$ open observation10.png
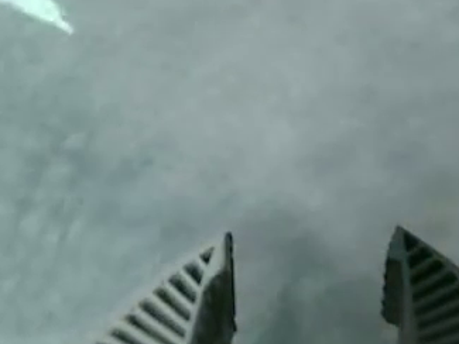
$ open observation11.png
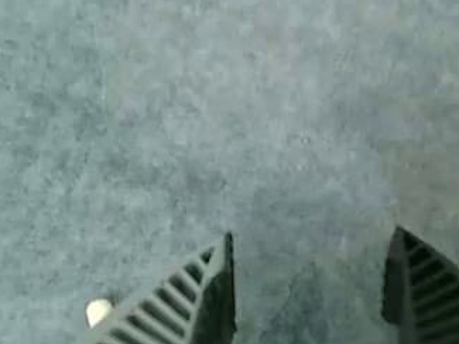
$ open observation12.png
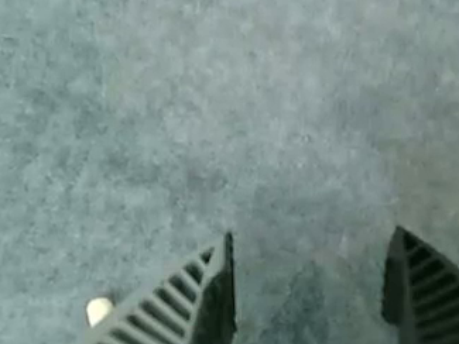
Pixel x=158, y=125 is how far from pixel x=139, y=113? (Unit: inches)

0.2 in

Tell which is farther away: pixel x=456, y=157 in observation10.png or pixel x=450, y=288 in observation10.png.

pixel x=456, y=157 in observation10.png

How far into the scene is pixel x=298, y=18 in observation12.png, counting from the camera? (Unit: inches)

7.0 in

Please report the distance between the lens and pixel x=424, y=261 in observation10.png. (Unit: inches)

4.7 in

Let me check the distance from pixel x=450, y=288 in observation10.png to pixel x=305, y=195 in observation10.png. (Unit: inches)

3.3 in

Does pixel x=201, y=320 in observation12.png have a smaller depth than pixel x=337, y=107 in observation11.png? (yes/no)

yes

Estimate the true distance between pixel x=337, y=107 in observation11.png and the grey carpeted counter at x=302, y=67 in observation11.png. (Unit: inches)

0.6 in

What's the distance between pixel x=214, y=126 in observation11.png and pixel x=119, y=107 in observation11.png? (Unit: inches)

1.0 in

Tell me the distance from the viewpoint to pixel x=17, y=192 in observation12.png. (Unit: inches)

6.3 in

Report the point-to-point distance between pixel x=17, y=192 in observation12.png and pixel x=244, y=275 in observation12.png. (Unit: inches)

2.3 in

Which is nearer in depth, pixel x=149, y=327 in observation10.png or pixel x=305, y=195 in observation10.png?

pixel x=149, y=327 in observation10.png

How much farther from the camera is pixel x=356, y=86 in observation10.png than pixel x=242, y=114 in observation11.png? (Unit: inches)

1.2 in

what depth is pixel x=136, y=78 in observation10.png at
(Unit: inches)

7.6 in

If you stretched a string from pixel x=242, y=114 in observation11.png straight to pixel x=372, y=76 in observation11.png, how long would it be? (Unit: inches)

1.5 in

